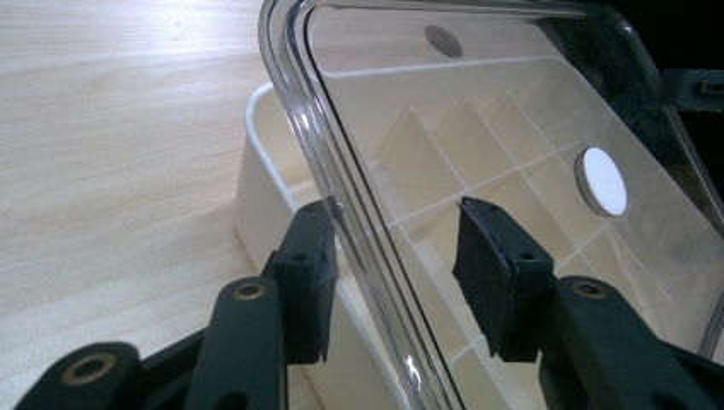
**Question:** i need the depth for the box wall near x=256, y=180
Use cm. Round it. Answer in JSON.
**Answer:** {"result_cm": 14}

**Question:** Looking at this photo, what's the depth of the surface at x=212, y=224 (cm)? Round it. Answer in JSON.
**Answer:** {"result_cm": 19}

**Question:** The surface at x=103, y=43 — depth (cm)? Round it. Answer in JSON.
**Answer:** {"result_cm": 21}

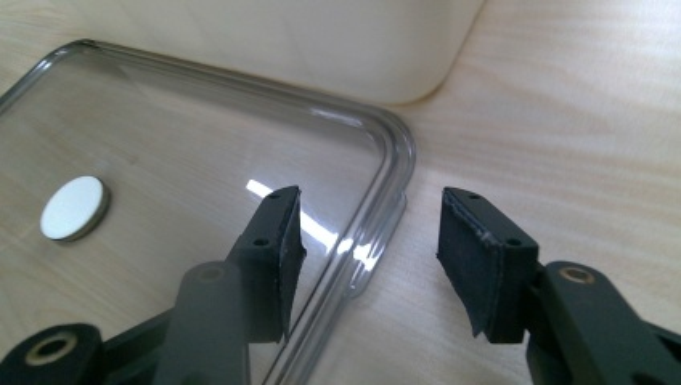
**Question:** i need the depth for the surface at x=74, y=76
Use cm. Round it. Answer in JSON.
**Answer:** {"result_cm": 25}

**Question:** Looking at this photo, what's the depth of the disc near x=74, y=209 (cm)? Round it. Answer in JSON.
**Answer:** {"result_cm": 17}

**Question:** The surface at x=330, y=42 — depth (cm)? Round it. Answer in JSON.
**Answer:** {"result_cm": 14}

